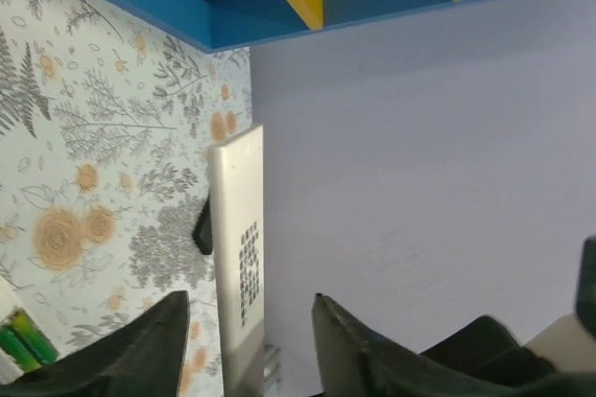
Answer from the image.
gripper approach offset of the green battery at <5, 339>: 0.031 metres.
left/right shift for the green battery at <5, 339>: 0.143 metres left.
